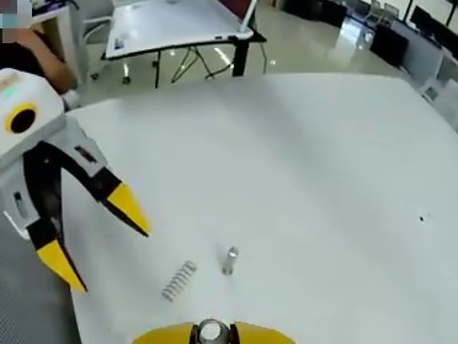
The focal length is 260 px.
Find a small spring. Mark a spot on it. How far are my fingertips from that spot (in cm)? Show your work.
Where the fingertips would meet: at (212, 329), depth ≈ 12.5 cm
Small spring: at (176, 284), depth ≈ 30.3 cm
Ahead = object depth − fingertip depth = 30.3 − 12.5 = 17.8 cm
Right of the fingertips ≈ -3.8 cm
Down from the fingertips ≈ 2.7 cm
Total distance = √(ahead² + right² + down²) = √(17.8² + (-3.8)² + 2.7²) = 18.4 cm
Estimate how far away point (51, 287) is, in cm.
28.5
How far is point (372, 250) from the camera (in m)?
0.338
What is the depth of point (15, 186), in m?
0.174
